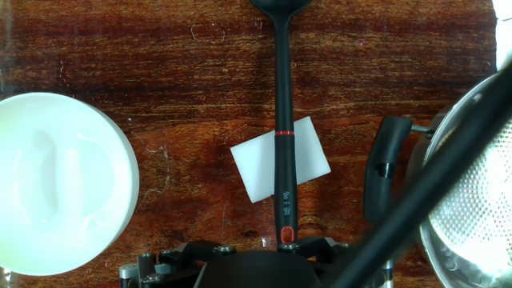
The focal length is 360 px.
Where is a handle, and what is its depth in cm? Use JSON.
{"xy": [394, 132], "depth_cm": 34.2}
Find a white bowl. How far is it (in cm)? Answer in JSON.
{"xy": [70, 170], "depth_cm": 43.6}
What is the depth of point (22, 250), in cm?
38.3
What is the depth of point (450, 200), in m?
0.441
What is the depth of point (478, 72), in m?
0.450
